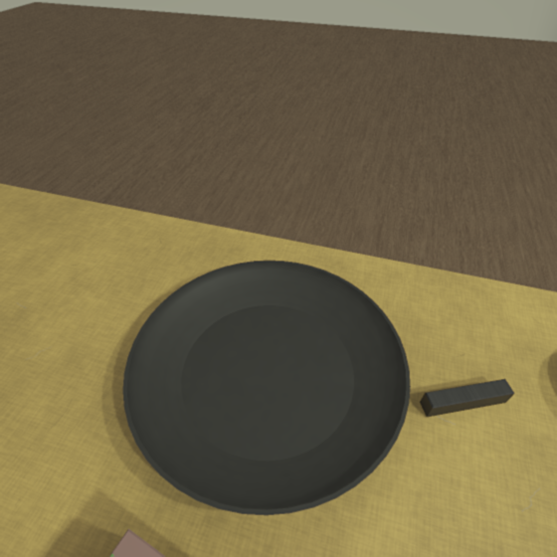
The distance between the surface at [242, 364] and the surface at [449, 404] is 157 mm.
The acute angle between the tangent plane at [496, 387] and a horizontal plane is 0°.
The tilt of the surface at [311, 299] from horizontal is 24°.
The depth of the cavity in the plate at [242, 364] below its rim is 23 mm.
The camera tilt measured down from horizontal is 46°.
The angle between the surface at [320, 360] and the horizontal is 0°.
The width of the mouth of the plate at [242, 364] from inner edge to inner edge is 205 mm.
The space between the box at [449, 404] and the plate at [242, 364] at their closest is 15 mm.
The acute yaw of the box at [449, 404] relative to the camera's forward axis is 80°.
